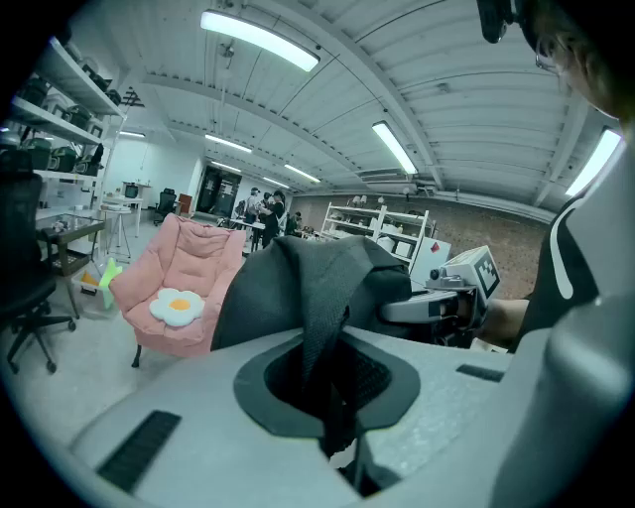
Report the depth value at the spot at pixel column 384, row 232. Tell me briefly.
The spot at pixel column 384, row 232 sits about 3.24 m away.
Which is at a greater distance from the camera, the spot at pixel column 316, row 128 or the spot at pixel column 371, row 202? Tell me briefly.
The spot at pixel column 371, row 202 is further.
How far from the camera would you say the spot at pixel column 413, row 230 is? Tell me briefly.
Estimated at 3.02 m.
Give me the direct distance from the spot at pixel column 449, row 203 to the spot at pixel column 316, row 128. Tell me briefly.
~3.34 m
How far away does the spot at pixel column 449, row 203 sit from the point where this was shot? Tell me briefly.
2.68 m.
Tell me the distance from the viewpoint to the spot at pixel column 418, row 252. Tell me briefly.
Maybe 2.62 m.
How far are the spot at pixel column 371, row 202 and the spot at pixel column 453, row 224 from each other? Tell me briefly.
Somewhere around 2.26 m.
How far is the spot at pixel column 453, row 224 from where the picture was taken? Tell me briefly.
Around 2.60 m.
